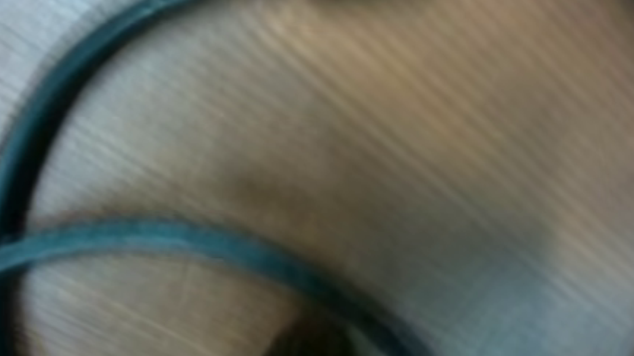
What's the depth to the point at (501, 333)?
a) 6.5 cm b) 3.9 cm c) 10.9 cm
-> c
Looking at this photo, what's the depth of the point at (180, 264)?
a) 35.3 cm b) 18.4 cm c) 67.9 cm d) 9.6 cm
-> d
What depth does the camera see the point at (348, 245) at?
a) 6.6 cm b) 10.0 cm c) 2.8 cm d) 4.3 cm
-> b
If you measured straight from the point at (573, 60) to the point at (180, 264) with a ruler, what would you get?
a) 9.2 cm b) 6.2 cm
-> a
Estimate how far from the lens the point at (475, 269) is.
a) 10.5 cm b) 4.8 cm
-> a
